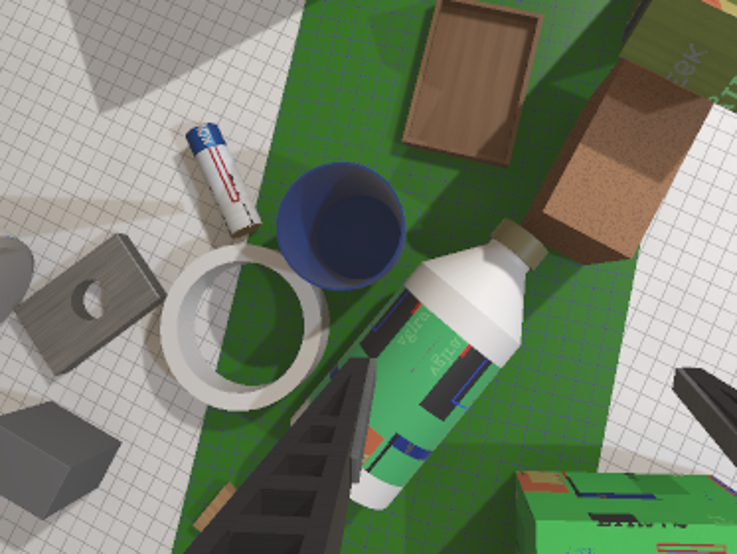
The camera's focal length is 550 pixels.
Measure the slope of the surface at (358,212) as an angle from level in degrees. 0°
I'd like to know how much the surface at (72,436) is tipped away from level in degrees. 90°
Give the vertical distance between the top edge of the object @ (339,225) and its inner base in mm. 64 millimetres
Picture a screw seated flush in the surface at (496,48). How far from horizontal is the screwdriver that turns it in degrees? 90°
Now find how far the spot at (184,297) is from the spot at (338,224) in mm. 100 millimetres
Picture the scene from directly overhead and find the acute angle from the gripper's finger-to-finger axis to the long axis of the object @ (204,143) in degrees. 63°
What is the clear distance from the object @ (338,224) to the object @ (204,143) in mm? 31 millimetres
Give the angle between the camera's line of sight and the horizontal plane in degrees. 82°
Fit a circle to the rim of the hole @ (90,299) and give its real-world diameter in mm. 25 millimetres
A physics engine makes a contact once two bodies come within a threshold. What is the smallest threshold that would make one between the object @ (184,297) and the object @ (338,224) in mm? 7 millimetres
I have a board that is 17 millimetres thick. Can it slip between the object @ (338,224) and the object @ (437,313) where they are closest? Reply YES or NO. NO
